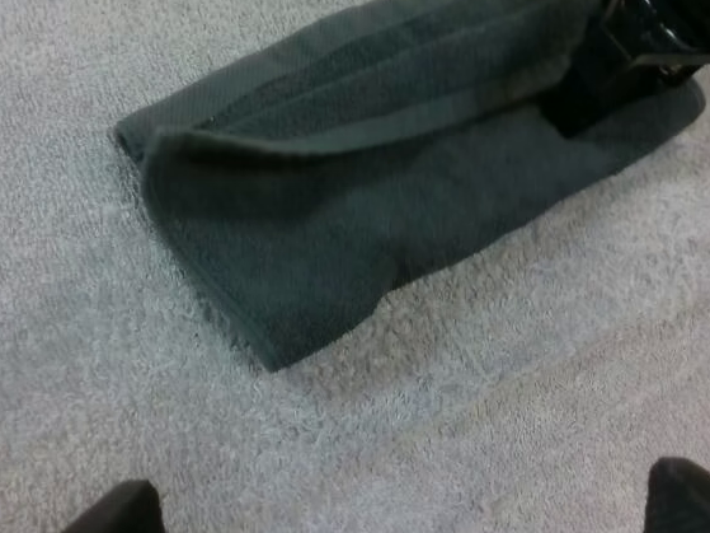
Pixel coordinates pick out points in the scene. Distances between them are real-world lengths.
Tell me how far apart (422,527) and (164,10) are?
0.822 ft

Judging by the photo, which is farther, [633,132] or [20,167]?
[633,132]

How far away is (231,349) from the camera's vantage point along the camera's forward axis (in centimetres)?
31.5

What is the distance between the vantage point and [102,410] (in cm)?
29.3

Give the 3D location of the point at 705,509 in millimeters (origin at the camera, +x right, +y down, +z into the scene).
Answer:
(36, 25, 80)

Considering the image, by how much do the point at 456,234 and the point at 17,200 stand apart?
18.2cm

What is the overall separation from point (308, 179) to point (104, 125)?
3.42 inches

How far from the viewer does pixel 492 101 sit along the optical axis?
1.214ft

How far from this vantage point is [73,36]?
0.335 metres

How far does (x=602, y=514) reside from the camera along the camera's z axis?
345mm

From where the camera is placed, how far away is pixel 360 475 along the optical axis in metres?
0.316

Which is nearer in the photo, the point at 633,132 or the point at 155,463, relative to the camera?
the point at 155,463

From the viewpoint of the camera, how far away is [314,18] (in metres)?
0.376

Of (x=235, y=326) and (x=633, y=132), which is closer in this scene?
(x=235, y=326)

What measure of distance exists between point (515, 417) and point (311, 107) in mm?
164

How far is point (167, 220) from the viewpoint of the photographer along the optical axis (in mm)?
307

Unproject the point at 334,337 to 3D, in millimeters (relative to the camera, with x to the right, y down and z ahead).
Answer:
(-8, 29, 312)

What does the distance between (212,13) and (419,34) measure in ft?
0.311

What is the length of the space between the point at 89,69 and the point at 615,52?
219 mm

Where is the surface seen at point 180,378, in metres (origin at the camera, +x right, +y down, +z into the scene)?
(-0.069, 0.044, 0.305)

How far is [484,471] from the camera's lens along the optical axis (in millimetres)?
333
